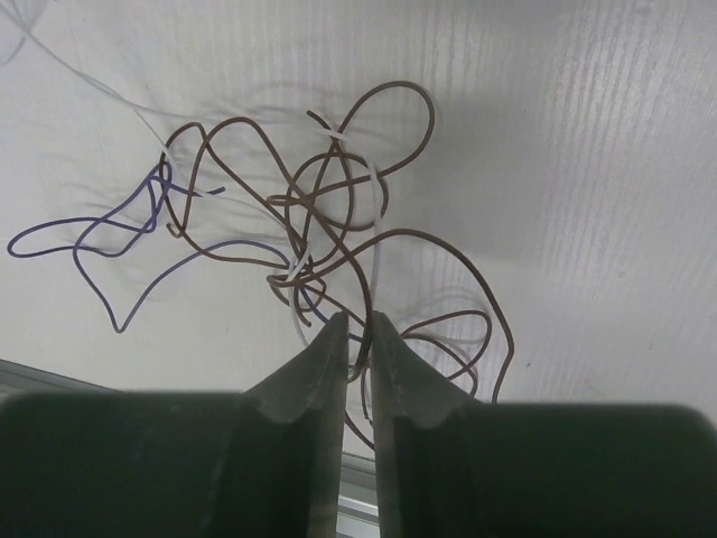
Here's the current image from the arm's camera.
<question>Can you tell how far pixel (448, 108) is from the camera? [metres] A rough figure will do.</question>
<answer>It's roughly 0.15 metres from the lens.</answer>
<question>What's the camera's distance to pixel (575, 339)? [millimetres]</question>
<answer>About 179 millimetres.</answer>
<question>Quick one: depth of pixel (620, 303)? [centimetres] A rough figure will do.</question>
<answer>Its depth is about 17 centimetres.</answer>
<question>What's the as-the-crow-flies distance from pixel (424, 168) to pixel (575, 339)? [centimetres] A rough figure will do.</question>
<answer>My estimate is 9 centimetres.</answer>
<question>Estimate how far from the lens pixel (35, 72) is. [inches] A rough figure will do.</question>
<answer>8 inches.</answer>
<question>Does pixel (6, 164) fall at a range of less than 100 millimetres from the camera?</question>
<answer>no</answer>
